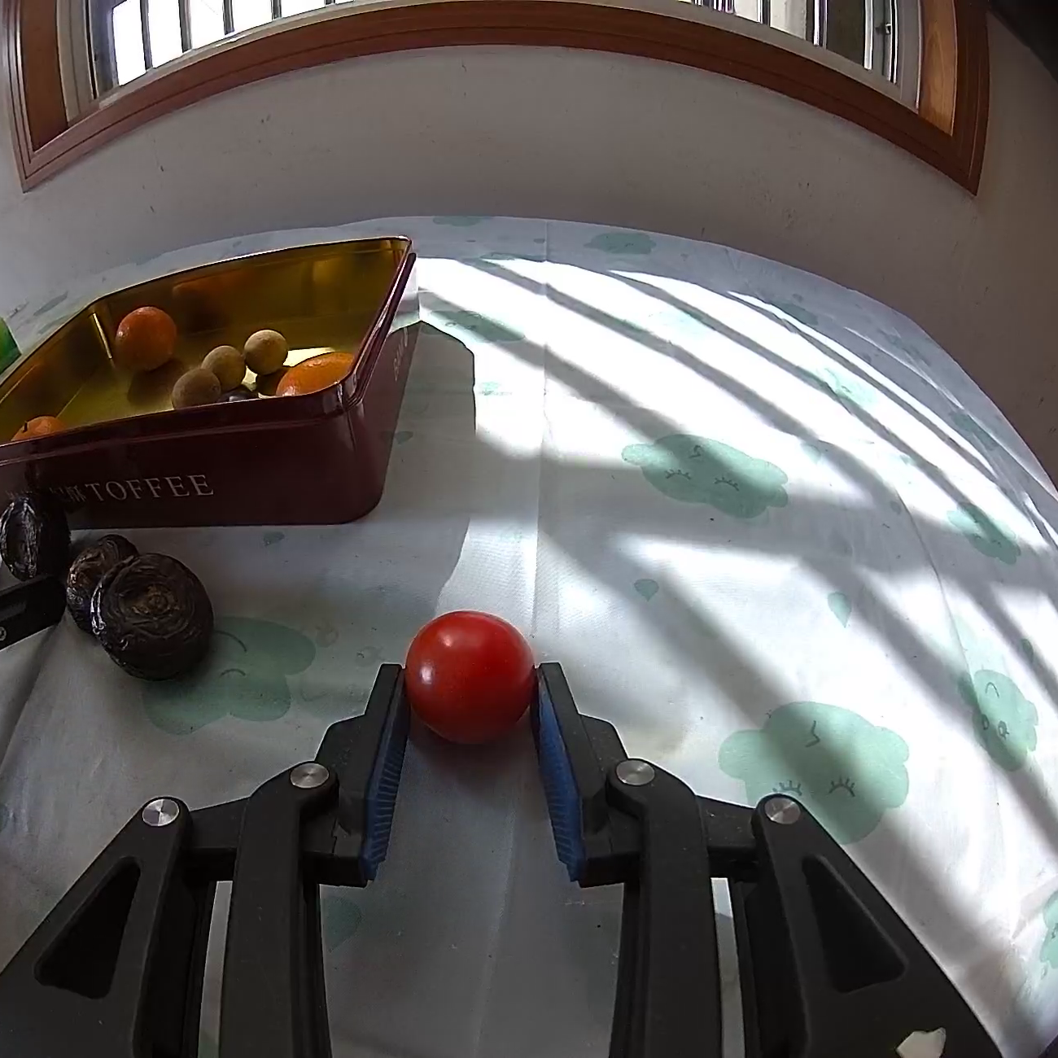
**If the dark wrinkled fruit @ (151, 611) and the red tomato @ (468, 674) were packed into a tray keeping their left-to-right order from the photo, which end would the red tomato @ (468, 674) go in, left or right?**
right

**If the red tomato @ (468, 674) and the dark wrinkled fruit @ (151, 611) swapped places, would the red tomato @ (468, 674) end up farther right in the picture?**
no

